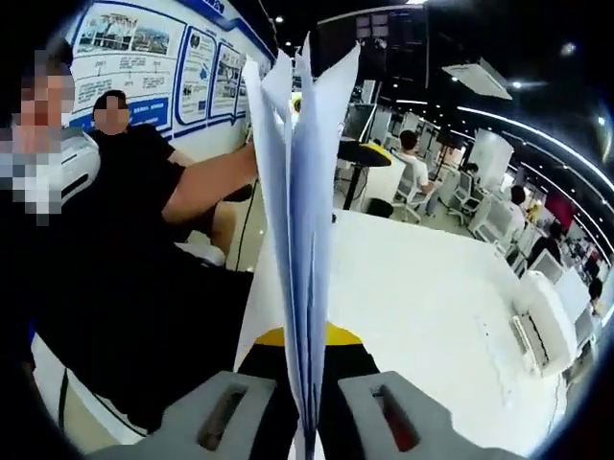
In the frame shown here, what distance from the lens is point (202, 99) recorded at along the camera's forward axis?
5.638 ft

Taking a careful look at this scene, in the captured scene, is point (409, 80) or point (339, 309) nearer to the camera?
point (339, 309)

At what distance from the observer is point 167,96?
1.098 meters

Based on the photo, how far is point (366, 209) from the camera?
7.157ft

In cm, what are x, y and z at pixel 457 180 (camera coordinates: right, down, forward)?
(291.6, -102.3, 305.0)

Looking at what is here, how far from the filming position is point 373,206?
6.869ft

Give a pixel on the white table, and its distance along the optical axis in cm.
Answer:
(432,297), 41.5 cm

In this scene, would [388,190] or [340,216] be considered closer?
[340,216]

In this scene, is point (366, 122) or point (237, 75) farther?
point (237, 75)

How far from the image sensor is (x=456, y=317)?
36.4cm

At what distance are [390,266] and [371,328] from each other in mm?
202

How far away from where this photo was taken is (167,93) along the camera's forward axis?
108.1cm

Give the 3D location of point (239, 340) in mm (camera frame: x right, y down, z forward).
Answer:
(-106, 168, 270)

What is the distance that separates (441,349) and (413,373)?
0.099m

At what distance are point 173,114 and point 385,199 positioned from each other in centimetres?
233.0

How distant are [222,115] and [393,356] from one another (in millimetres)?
3216

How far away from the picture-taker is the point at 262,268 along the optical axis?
40.7 centimetres

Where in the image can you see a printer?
[537,331]

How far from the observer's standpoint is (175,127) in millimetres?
1411
